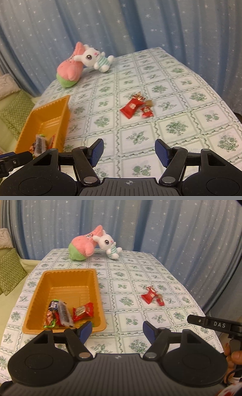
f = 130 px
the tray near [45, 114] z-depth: 48.7 centimetres.
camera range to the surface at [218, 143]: 22.2 centimetres.
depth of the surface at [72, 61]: 64.8 centimetres.
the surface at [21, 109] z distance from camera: 108.2 centimetres.
